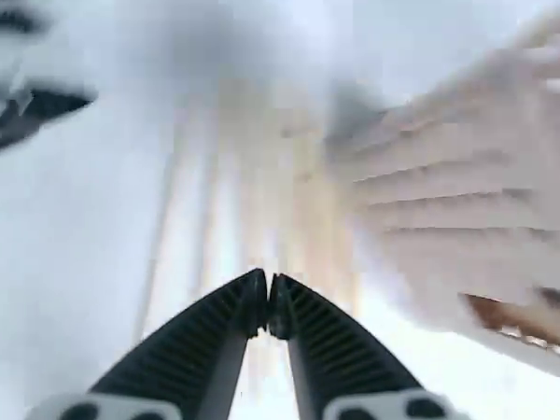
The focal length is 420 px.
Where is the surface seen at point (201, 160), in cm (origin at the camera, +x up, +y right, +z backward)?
(3.0, -4.8, -25.6)

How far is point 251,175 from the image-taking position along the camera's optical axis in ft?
0.859

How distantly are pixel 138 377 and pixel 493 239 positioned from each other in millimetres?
148

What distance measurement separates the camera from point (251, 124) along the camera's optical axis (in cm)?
26.3

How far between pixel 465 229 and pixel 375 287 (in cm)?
10.1

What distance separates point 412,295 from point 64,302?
0.208 meters

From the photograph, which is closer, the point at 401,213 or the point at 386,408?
the point at 386,408

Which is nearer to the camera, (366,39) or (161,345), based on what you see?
(161,345)

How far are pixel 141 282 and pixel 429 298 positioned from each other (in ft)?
0.562

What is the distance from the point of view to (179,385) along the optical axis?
0.086 m

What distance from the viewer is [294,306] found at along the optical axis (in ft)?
0.385

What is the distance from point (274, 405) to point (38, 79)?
9.28 inches

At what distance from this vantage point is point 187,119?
256mm

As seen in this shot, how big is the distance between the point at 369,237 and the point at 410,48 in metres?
0.133

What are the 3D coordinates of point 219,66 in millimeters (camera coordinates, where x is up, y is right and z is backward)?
(88, -37, -262)

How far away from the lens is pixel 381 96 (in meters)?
0.283

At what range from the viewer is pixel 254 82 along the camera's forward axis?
0.872 ft

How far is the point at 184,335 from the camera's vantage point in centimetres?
10.3

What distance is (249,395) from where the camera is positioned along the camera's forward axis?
0.259 m

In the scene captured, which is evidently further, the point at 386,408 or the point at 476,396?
the point at 476,396

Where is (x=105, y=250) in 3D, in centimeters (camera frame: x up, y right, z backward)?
(-2.3, -10.0, -24.3)
